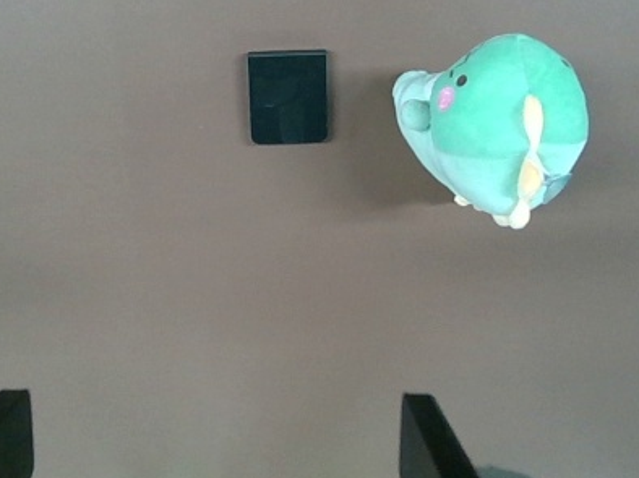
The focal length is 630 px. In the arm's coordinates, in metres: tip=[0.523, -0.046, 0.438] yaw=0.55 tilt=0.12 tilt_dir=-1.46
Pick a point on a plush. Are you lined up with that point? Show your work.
Plush: at (495, 125)
Where the gripper would land: (271, 138)
Gap right in the image ≈ 0.150 m
Gap up in the image ≈ 0.036 m
Image right, in the arm's axes = (cos(yaw), sin(yaw)) = (cos(0.55), sin(0.55)) = (0.853, 0.523)
Image up, in the arm's axes = (-sin(yaw), cos(yaw)) = (-0.523, 0.853)
Move = gap right × image right + gap up × image up = 0.150 × (0.853, 0.523) + 0.036 × (-0.523, 0.853) = (0.109, 0.109) m
New position = tip + move = (0.523, -0.046) + (0.109, 0.109) = (0.632, 0.063) m
Length of the move = √(0.109² + 0.109²) = 0.154 m
Lined up (within 0.02 m)? 0.154 ≥ 0.02, so no
